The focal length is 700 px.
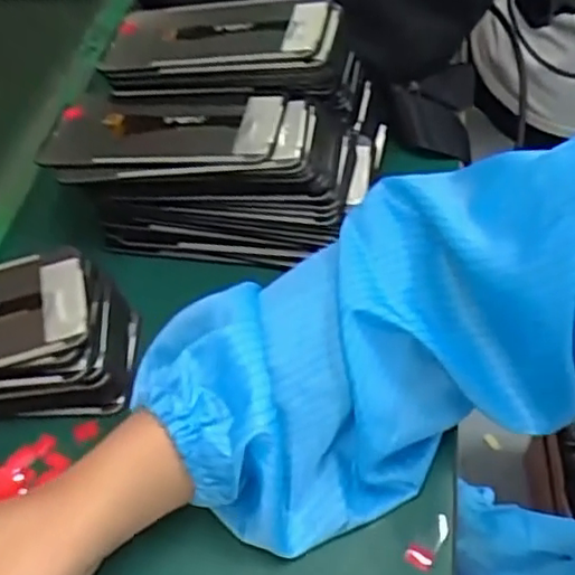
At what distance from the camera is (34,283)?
1.313ft

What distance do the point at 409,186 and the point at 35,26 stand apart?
0.467 meters

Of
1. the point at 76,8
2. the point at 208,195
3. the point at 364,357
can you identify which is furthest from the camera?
the point at 76,8

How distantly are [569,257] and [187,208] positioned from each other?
246 mm

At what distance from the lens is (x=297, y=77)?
0.440m

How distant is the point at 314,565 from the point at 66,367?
164 millimetres

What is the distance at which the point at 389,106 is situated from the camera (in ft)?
1.686

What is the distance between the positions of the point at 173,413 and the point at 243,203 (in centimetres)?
16.1

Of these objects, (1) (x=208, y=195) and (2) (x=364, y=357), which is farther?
(1) (x=208, y=195)

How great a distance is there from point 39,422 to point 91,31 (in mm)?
379

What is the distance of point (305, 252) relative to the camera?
449 mm

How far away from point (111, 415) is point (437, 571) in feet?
0.628

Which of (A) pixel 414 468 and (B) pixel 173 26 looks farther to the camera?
(B) pixel 173 26

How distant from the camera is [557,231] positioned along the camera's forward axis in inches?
11.04

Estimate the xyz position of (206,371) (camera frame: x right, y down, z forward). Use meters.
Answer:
(-0.037, 0.039, 0.321)

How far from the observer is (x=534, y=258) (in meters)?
0.288

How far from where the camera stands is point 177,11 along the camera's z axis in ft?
1.636

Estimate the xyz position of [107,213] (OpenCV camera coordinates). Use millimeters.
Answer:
(-119, -49, 462)

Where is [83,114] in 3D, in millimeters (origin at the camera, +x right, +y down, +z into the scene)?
(-133, -113, 455)

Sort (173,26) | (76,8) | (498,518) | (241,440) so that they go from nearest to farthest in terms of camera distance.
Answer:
(241,440)
(173,26)
(498,518)
(76,8)

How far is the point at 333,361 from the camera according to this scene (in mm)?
337

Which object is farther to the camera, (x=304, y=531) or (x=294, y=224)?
(x=294, y=224)

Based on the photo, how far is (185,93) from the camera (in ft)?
1.527
